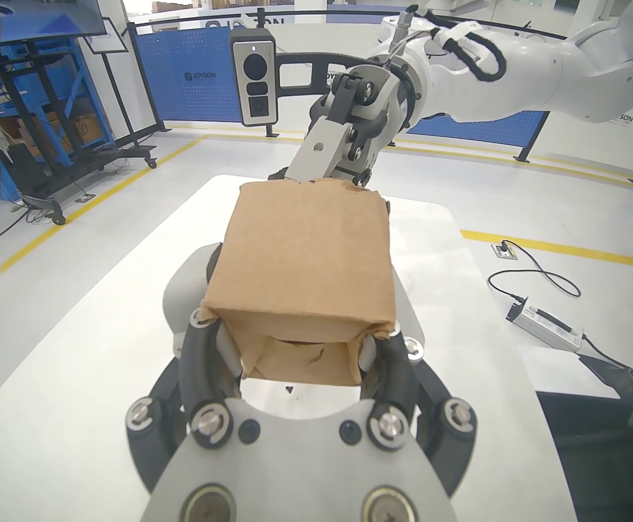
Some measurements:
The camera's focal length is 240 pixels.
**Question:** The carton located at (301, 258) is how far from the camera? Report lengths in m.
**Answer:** 0.097m

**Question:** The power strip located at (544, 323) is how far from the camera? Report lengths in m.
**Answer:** 0.936m

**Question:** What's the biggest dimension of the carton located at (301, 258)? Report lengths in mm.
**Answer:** 101mm

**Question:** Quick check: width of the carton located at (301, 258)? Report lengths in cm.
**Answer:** 7.0cm

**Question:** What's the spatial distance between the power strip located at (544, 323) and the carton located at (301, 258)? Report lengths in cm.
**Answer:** 135.1cm

